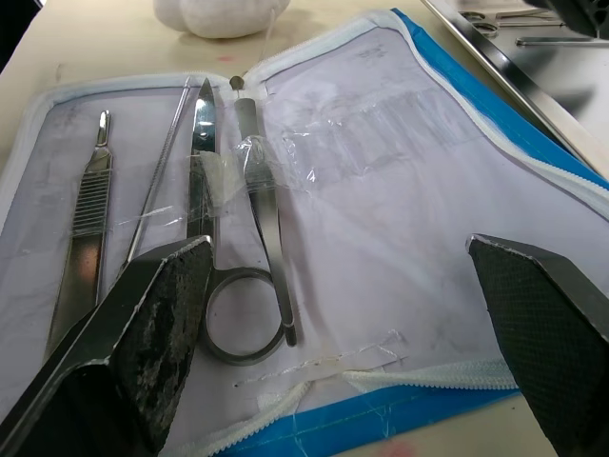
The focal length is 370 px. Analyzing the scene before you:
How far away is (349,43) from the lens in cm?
17.0

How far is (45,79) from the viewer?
17.7cm

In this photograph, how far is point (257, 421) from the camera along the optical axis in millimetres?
76

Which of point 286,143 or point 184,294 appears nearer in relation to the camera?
point 184,294

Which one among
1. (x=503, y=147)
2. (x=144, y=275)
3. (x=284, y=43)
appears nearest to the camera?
(x=144, y=275)

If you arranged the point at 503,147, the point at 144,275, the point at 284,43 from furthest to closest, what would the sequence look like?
the point at 284,43 > the point at 503,147 > the point at 144,275

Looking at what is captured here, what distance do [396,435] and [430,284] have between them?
3.7 cm

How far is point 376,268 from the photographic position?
101 millimetres

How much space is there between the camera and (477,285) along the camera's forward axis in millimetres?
93

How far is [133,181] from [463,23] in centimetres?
17.2

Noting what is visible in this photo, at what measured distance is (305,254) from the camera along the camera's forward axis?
0.103m

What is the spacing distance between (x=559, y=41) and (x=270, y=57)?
144 mm

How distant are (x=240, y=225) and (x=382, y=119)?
0.063 meters

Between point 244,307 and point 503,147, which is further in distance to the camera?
point 503,147

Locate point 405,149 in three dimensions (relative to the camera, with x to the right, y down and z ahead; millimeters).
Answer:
(34, -25, 123)

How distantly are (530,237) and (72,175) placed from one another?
14.2 centimetres

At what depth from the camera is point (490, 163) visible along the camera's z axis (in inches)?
4.51

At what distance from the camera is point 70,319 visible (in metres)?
0.090

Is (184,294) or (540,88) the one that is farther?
(540,88)

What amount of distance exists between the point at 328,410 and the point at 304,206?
56 millimetres

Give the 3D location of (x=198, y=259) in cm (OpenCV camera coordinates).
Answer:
(-2.7, 0.9, 9.4)

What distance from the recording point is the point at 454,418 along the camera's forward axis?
77 millimetres

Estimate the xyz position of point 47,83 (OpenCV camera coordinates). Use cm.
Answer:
(-12.1, -6.6, 17.3)
